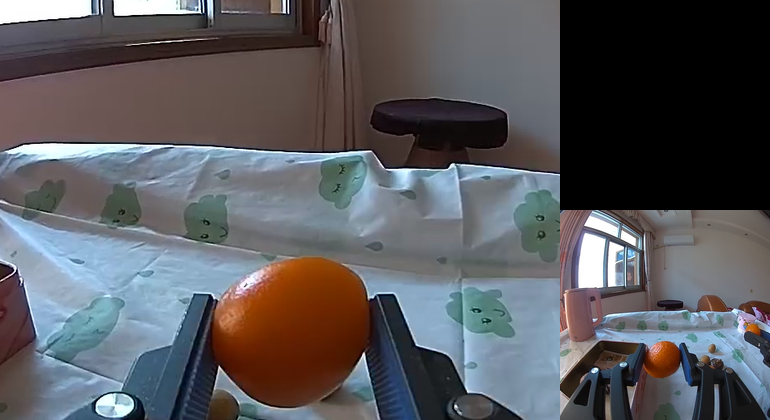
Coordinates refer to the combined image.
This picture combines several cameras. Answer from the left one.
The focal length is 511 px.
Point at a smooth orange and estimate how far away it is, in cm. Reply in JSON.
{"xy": [290, 343], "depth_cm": 10.1}
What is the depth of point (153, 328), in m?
0.306
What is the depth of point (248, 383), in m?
0.103
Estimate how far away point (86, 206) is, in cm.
48.3
